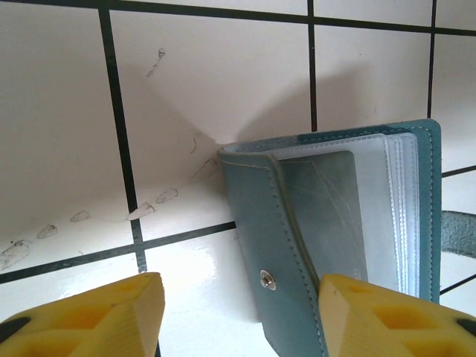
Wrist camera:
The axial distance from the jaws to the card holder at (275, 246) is 0.6 in.
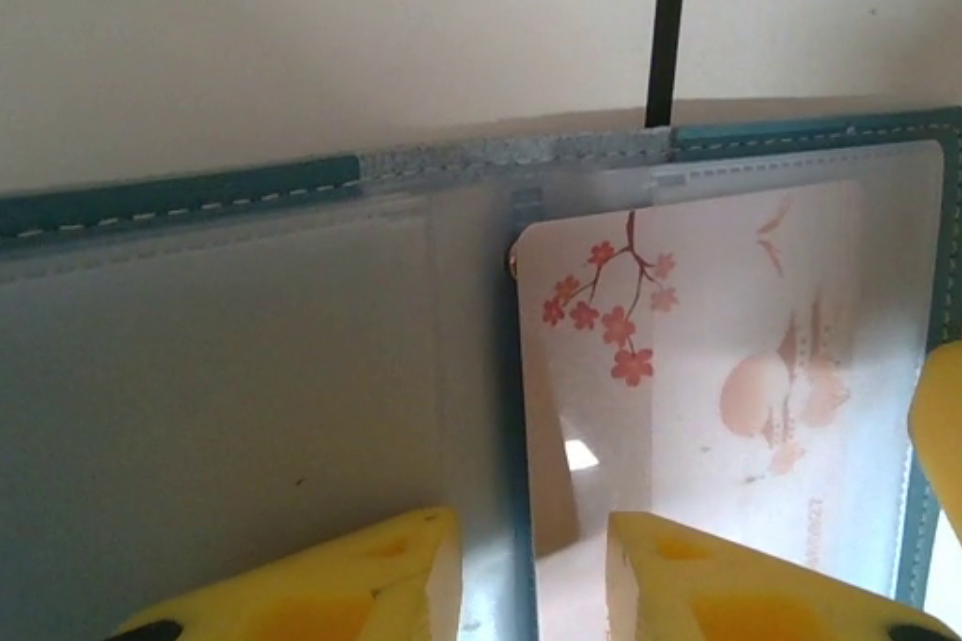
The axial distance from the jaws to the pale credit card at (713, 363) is 1.0 in.
